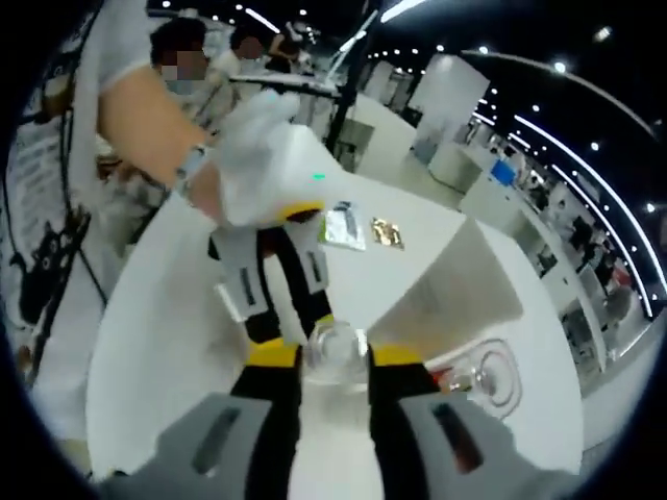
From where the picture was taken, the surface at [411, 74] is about 3.372 m away.
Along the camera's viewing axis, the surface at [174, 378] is 0.139 m out.
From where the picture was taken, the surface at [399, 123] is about 1.705 m away.
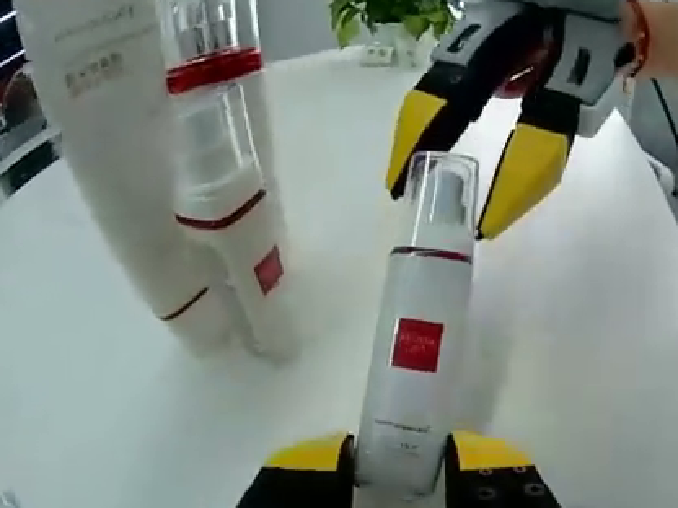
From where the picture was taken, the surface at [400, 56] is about 0.814 m away.
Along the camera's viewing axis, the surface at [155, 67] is 0.104 m out.
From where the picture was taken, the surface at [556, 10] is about 0.111 m away.
